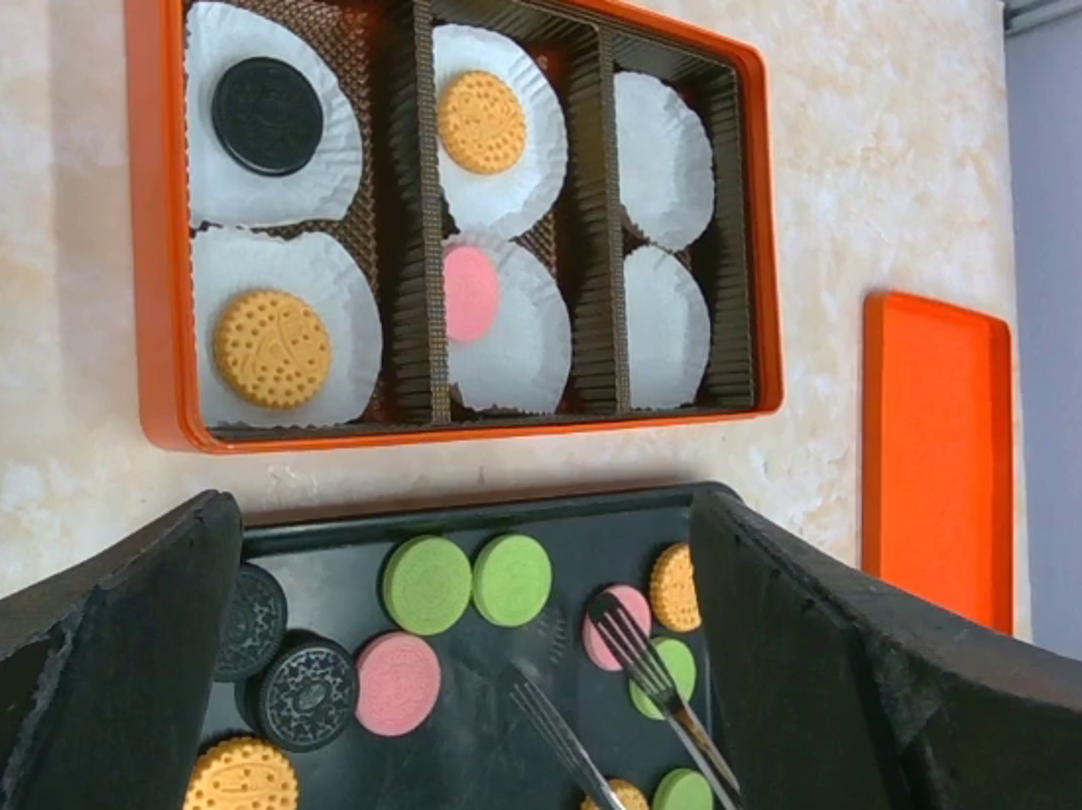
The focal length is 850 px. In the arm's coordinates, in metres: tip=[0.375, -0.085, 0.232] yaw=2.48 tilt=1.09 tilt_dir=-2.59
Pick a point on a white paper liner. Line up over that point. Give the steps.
White paper liner: pixel (246, 199)
Going straight down, the gripper lands at: (146, 501)
Gap right in the image ~ 0.031 m
Gap up in the image ~ 0.122 m
Image right, in the arm's axes = (cos(yaw), sin(yaw)) = (cos(2.48), sin(2.48)) = (-0.789, 0.614)
Image up, in the arm's axes = (-sin(yaw), cos(yaw)) = (-0.614, -0.789)
Move = gap right * image right + gap up * image up = 0.031 * (-0.789, 0.614) + 0.122 * (-0.614, -0.789) = (-0.099, -0.077) m
New position = tip + move = (0.375, -0.085) + (-0.099, -0.077) = (0.276, -0.162) m
Distance to move = sqrt((-0.099)**2 + (-0.077)**2) = 0.125 m
Lined up to begin with (within 0.02 m)? 0.125 >= 0.02, so no
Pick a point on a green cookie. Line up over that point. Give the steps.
Green cookie: pixel (425, 573)
Going straight down, the gripper lands at: (146, 501)
Gap right in the image ~ 0.123 m
Gap up in the image ~ -0.032 m
Image right, in the arm's axes = (cos(yaw), sin(yaw)) = (cos(2.48), sin(2.48)) = (-0.789, 0.614)
Image up, in the arm's axes = (-sin(yaw), cos(yaw)) = (-0.614, -0.789)
Move = gap right * image right + gap up * image up = 0.123 * (-0.789, 0.614) + (-0.032) * (-0.614, -0.789) = (-0.077, 0.101) m
New position = tip + move = (0.375, -0.085) + (-0.077, 0.101) = (0.298, 0.016) m
Distance to move = sqrt((-0.077)**2 + 0.101**2) = 0.127 m
Lined up to begin with (within 0.02 m)? 0.127 >= 0.02, so no
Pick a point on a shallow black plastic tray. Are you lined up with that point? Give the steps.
Shallow black plastic tray: pixel (443, 799)
Going straight down, the gripper lands at: (146, 501)
Gap right in the image ~ 0.142 m
Gap up in the image ~ -0.138 m
Image right, in the arm's axes = (cos(yaw), sin(yaw)) = (cos(2.48), sin(2.48)) = (-0.789, 0.614)
Image up, in the arm's axes = (-sin(yaw), cos(yaw)) = (-0.614, -0.789)
Move = gap right * image right + gap up * image up = 0.142 * (-0.789, 0.614) + (-0.138) * (-0.614, -0.789) = (-0.027, 0.196) m
New position = tip + move = (0.375, -0.085) + (-0.027, 0.196) = (0.348, 0.111) m
Distance to move = sqrt((-0.027)**2 + 0.196**2) = 0.198 m
Lined up (within 0.02 m)? 0.198 >= 0.02, so no
